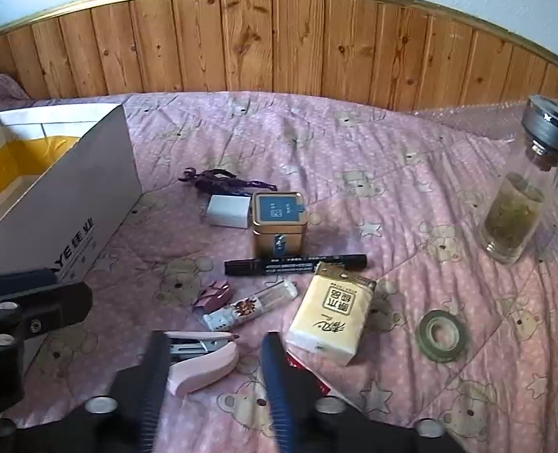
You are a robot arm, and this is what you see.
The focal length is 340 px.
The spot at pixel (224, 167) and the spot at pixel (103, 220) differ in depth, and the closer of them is the spot at pixel (103, 220).
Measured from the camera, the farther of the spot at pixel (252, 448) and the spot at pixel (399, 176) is the spot at pixel (399, 176).
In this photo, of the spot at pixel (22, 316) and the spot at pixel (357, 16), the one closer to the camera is the spot at pixel (22, 316).
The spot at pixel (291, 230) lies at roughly 29.8 centimeters from the camera.
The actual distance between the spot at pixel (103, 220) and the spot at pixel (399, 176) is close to 37.8 centimeters.
